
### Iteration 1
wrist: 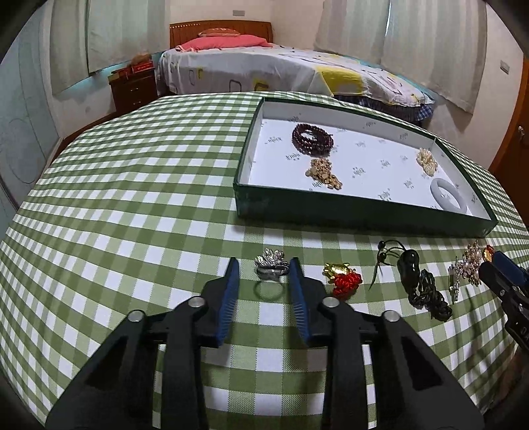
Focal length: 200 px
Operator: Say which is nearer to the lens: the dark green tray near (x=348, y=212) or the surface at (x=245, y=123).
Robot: The dark green tray near (x=348, y=212) is closest.
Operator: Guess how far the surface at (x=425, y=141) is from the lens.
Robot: The camera is 10.6 inches from the surface at (x=425, y=141).
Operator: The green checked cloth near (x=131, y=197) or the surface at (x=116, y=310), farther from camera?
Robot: The green checked cloth near (x=131, y=197) is the farther one.

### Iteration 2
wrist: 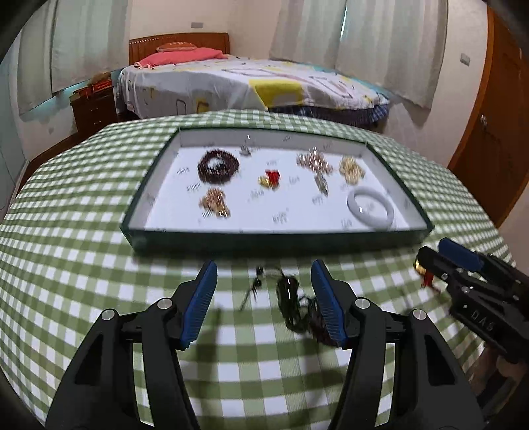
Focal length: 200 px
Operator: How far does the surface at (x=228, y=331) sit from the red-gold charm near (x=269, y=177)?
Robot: About 7.0 inches apart.
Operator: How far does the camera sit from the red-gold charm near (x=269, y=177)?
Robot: I'd say 9.6 inches.
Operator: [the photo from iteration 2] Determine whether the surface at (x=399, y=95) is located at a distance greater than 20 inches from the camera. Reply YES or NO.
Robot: YES.
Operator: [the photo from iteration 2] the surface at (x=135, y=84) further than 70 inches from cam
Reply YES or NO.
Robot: NO.
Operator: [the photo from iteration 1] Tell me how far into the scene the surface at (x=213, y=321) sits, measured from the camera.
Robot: The camera is 2.7 inches from the surface at (x=213, y=321).
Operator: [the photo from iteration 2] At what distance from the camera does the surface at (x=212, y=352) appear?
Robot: 4.5 inches from the camera.
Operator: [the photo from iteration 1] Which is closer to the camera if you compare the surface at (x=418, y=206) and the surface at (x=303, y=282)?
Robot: The surface at (x=303, y=282) is closest.
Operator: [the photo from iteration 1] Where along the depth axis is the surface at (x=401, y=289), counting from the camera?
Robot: It's about 4.7 inches away.
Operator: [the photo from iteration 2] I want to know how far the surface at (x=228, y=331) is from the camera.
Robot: Approximately 5.0 inches.
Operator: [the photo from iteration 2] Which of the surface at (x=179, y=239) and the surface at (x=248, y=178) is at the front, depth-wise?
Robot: The nearer one is the surface at (x=179, y=239).
